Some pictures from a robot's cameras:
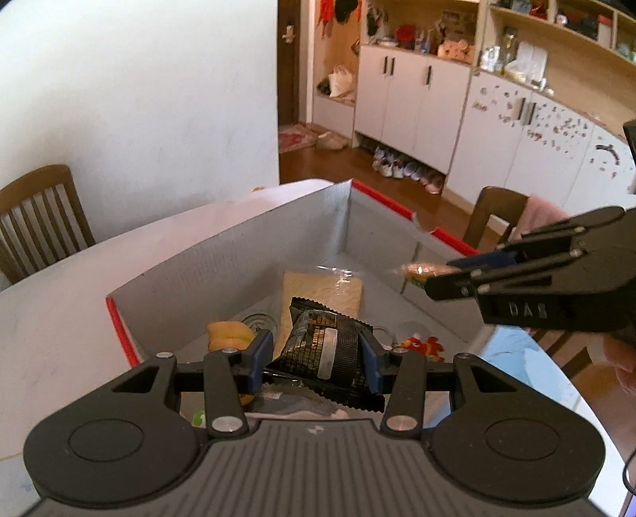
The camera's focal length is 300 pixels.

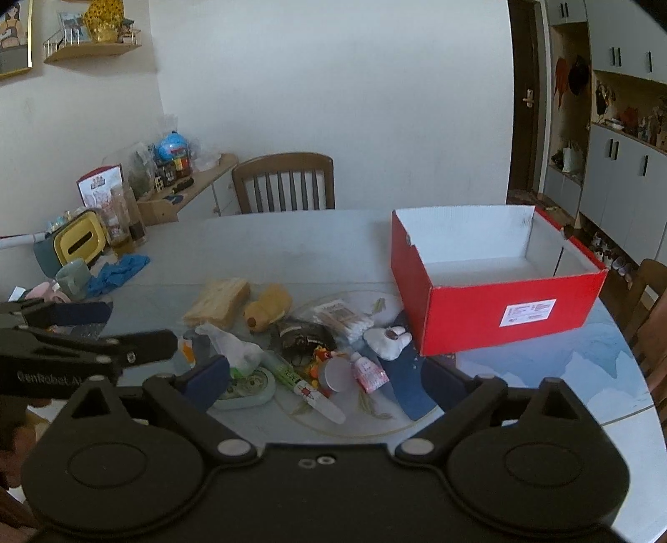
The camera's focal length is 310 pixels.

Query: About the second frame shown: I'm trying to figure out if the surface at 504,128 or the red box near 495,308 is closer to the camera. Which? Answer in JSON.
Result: {"estimate": "red box near 495,308"}
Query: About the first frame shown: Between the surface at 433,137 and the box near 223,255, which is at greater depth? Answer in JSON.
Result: {"estimate": "surface at 433,137"}
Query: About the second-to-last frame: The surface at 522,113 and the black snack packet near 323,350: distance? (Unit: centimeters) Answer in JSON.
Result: {"estimate_cm": 180.2}
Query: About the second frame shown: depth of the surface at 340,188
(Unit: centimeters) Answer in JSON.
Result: {"estimate_cm": 135.9}
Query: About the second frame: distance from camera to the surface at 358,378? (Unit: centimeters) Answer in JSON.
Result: {"estimate_cm": 33.2}
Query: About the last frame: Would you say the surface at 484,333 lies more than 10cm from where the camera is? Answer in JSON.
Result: {"estimate": true}
